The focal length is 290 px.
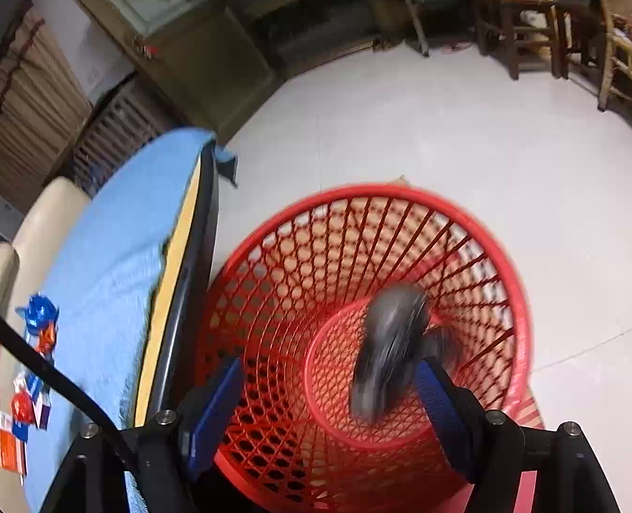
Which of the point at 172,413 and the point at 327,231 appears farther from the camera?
the point at 327,231

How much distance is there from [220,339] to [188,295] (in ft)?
0.199

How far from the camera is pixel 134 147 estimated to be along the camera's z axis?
1799 millimetres

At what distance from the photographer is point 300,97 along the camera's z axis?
179.9 cm

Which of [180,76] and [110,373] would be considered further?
[180,76]

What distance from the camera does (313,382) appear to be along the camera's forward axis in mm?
283

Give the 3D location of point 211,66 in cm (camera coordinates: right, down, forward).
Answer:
(-72.8, -133.4, 159.5)

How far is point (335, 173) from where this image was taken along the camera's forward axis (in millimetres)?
1166

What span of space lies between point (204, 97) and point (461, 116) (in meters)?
1.575

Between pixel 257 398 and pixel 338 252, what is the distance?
0.154 m

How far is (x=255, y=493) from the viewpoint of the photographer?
0.131 meters

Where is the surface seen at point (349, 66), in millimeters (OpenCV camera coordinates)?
(232, -1440, 1823)

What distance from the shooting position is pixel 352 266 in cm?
27.0

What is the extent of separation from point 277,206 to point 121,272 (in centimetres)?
99.2

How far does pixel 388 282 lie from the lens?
0.275 m

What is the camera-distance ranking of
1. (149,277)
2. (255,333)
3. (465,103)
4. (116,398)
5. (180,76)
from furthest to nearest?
(180,76) > (465,103) > (255,333) > (149,277) > (116,398)

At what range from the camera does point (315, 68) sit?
208.0 cm
